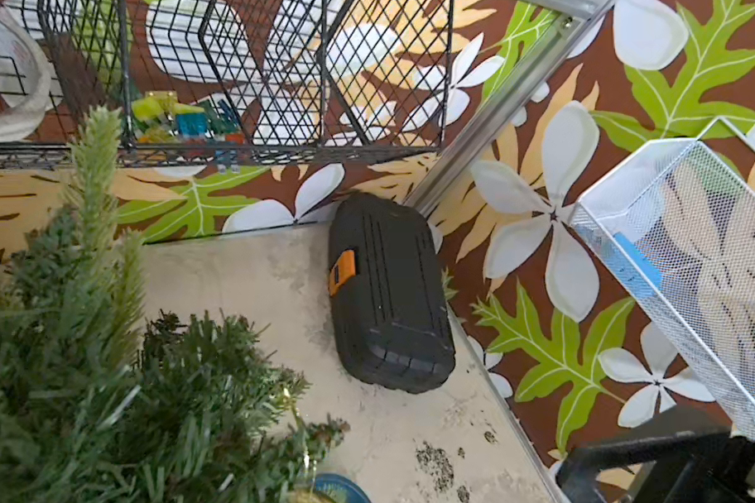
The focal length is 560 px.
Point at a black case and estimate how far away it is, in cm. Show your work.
Location: (387, 298)
Endpoints: (368, 194), (403, 390)
Size in the image = sqrt((403 - 368)^2 + (390 - 194)^2) = 199 px
Actual size ≈ 25.0 cm
Depth = focal length * actual size / size in the image = 560 * 25.0 / 199 = 70.4 cm
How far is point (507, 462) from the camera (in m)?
0.718
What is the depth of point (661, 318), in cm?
53.6
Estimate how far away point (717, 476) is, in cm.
21.5
